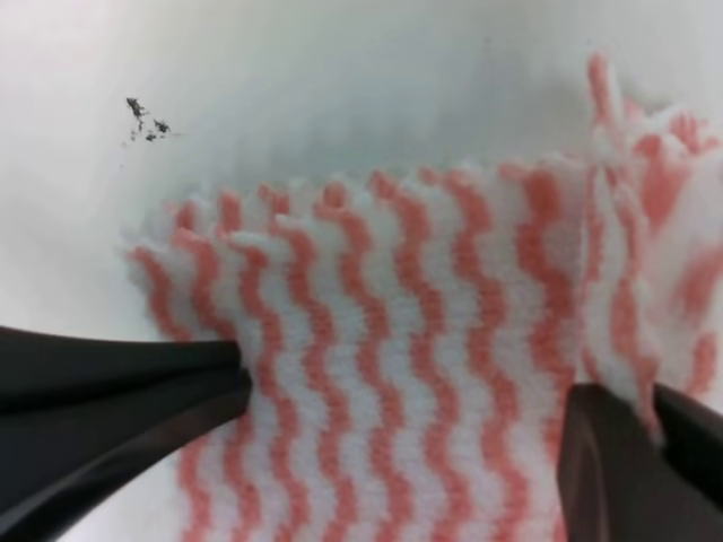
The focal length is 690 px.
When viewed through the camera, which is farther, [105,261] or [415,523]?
[105,261]

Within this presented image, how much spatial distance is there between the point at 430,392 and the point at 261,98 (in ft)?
0.29

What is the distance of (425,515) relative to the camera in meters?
0.15

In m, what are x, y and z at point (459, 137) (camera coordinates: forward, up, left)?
(0.162, 0.036, -0.026)

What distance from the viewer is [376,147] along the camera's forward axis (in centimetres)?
16.8

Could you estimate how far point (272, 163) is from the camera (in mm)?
179

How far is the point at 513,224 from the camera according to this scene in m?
0.14

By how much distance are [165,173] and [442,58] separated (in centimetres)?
8.1

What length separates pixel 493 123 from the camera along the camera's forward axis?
0.16 meters

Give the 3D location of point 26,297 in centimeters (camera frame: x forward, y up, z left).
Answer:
(21.1, -0.2, 9.8)

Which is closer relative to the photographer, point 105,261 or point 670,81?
point 670,81

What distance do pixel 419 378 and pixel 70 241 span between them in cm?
11.6

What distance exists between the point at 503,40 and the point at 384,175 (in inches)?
1.58

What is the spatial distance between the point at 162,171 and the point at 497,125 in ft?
0.30

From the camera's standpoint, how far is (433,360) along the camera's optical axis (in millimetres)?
147

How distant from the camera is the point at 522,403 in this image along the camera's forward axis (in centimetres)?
14.3

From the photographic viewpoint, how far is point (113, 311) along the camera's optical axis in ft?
0.65

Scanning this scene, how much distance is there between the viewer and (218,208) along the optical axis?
0.17m

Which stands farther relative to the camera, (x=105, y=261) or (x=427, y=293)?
(x=105, y=261)

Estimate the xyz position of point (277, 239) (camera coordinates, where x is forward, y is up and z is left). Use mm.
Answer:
(158, 12, 16)

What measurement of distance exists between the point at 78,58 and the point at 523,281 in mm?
141
